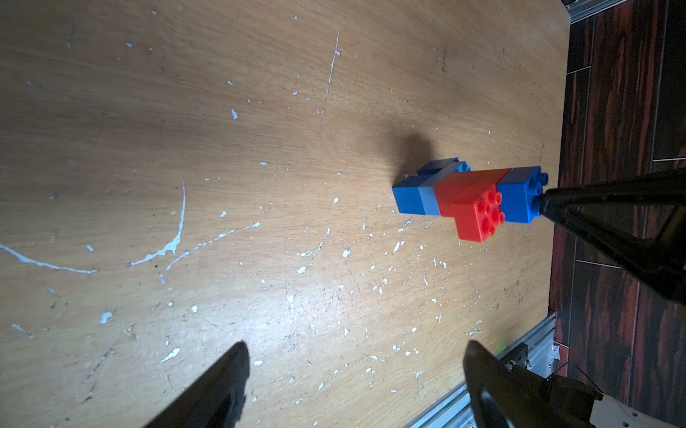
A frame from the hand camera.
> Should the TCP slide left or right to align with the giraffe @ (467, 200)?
Right
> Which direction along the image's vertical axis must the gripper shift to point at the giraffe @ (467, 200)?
Up
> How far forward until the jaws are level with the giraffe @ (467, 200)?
Approx. 112 millimeters
